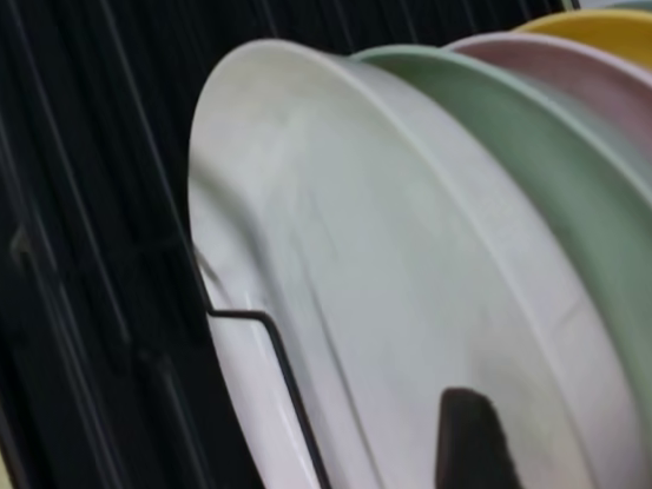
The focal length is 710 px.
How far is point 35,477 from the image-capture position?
0.249 metres

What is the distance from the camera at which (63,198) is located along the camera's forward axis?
26.3cm

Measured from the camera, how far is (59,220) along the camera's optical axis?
0.859ft

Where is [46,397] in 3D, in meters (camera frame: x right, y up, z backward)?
(-0.099, -0.054, -0.253)

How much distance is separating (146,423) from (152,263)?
0.060 m

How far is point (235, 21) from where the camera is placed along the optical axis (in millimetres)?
298

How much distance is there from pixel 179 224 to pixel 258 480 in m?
0.104

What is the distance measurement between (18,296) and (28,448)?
0.053 m

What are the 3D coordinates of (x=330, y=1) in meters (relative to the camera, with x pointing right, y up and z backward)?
(0.002, 0.106, -0.315)

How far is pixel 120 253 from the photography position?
268mm

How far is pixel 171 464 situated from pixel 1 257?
0.097 m

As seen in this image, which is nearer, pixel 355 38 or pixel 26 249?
pixel 26 249

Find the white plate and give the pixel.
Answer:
(357, 305)

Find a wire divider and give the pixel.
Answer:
(281, 363)

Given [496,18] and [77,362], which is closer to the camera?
[77,362]

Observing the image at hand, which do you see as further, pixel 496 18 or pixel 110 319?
pixel 496 18

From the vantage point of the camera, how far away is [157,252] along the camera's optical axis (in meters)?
0.274

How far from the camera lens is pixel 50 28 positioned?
0.269 metres

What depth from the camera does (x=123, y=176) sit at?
0.272 meters
